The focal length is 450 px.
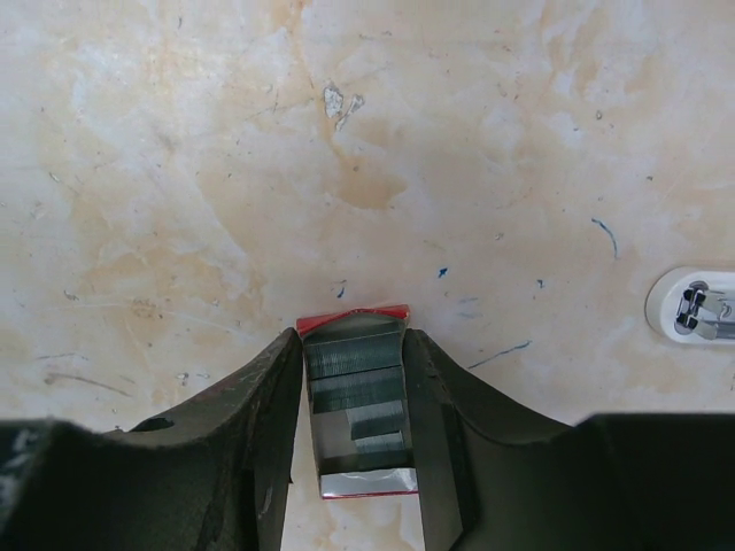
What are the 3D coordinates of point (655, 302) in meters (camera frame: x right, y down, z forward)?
(0.102, 0.008, 0.157)

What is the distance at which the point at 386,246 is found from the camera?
0.478ft

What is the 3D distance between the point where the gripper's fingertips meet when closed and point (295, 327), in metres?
0.02

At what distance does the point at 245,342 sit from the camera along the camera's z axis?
150mm

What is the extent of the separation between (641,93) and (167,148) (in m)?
0.15

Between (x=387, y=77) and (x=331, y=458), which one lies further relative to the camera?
(x=331, y=458)

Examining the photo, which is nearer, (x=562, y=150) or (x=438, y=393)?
(x=438, y=393)

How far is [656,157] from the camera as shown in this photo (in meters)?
0.15

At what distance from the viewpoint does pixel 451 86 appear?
13.4 centimetres

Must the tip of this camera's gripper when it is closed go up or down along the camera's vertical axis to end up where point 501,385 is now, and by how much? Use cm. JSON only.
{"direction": "down", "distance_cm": 1.9}

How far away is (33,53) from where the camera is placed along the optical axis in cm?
12.0

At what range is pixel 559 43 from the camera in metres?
0.13

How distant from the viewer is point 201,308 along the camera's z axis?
0.14m

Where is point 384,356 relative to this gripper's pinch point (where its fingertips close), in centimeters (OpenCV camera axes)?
(0.9, 0.5, 0.0)

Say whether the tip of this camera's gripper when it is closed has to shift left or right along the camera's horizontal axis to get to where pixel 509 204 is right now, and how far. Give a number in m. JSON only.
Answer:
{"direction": "right", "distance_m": 0.050}

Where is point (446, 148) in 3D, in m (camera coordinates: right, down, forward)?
(0.024, -0.040, 0.139)

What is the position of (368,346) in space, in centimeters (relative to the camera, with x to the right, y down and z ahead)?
(0.0, 2.2, 14.8)

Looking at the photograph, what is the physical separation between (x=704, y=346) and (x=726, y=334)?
0.054ft

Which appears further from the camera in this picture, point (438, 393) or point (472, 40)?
point (472, 40)

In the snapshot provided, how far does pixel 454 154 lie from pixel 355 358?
7.2cm

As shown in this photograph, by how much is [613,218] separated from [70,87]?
17.1 centimetres

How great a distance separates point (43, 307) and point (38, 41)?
76 mm

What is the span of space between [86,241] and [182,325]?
38 mm

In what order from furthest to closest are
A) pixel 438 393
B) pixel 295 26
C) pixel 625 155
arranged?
pixel 625 155, pixel 295 26, pixel 438 393

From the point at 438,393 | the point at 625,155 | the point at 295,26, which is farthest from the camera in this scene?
the point at 625,155

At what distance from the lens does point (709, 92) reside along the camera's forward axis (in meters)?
0.14

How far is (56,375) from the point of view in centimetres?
14.6
